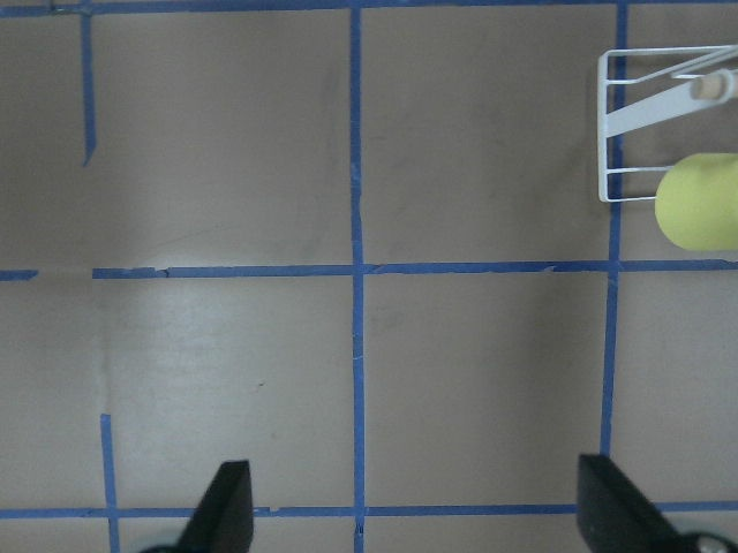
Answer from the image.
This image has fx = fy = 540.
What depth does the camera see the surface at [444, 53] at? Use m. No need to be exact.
0.48m
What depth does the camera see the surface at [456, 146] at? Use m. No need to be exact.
0.49m
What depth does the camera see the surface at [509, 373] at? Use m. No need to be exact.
0.51m
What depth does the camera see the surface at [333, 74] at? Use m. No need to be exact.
0.48m
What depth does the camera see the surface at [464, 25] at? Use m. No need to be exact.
0.48m
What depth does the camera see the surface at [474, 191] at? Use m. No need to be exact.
0.49m
